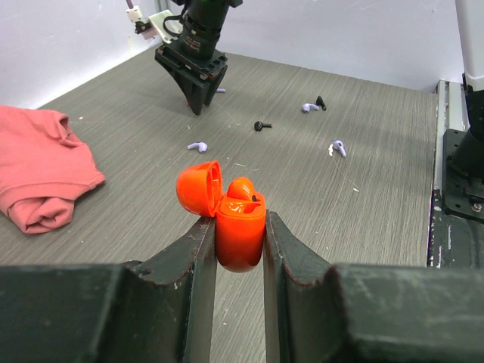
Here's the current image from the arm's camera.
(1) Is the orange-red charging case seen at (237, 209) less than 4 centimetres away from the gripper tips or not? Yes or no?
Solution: yes
